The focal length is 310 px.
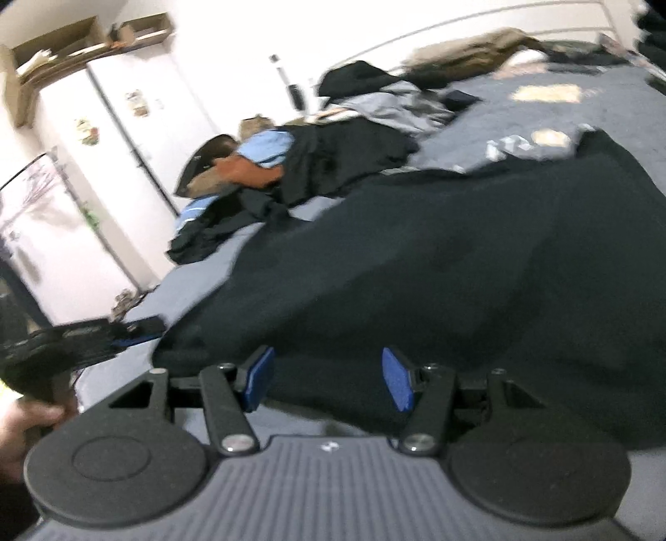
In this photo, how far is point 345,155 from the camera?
0.563 metres

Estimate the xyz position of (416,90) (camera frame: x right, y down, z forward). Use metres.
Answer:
(0.197, -0.424, 0.583)

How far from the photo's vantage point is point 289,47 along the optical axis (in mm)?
1586

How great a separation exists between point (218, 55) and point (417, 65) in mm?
1569

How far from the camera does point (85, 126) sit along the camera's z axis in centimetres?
136.1

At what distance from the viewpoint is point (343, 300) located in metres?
0.206

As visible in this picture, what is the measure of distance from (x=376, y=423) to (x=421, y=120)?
0.626 meters

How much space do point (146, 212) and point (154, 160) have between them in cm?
37.8

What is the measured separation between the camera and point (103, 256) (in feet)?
6.162

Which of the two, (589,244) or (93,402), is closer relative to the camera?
(589,244)

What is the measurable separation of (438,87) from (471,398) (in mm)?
759

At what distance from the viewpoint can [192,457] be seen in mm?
48

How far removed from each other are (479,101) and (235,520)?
0.931 metres

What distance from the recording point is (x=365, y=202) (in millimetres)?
339

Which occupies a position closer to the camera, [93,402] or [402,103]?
[93,402]

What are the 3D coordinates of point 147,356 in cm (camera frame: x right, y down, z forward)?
(-26.4, 11.2, 39.1)

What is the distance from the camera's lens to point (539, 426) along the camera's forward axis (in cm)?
5.2

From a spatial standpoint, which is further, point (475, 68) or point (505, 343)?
point (475, 68)

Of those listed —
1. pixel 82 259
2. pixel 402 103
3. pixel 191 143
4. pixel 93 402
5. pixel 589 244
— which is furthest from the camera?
pixel 191 143

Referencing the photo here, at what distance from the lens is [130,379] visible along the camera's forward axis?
1.216 ft

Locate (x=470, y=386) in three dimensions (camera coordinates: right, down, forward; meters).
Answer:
(0.044, 0.033, 0.085)

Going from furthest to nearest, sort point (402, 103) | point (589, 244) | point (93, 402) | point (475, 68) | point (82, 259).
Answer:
1. point (82, 259)
2. point (475, 68)
3. point (402, 103)
4. point (93, 402)
5. point (589, 244)

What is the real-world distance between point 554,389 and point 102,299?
8.155 feet
